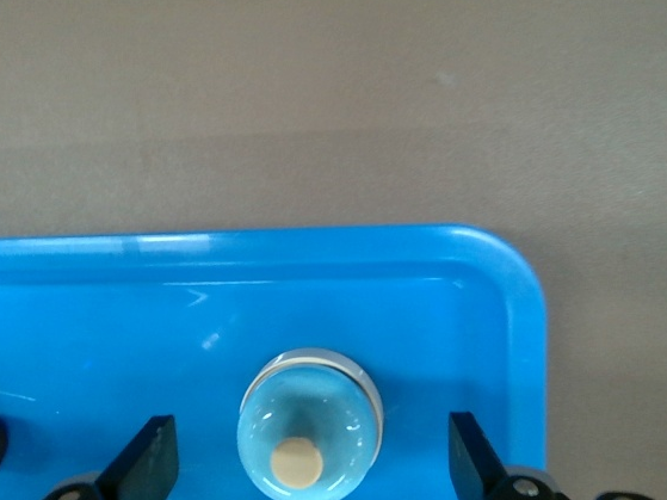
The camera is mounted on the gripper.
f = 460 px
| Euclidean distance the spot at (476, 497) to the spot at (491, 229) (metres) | 0.113 |
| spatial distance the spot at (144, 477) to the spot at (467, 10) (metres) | 0.205 |
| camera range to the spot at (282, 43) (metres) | 0.201 |
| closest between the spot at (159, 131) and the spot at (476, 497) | spot at (476, 497) |
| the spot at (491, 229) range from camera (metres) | 0.197 |
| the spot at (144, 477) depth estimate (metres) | 0.125 |
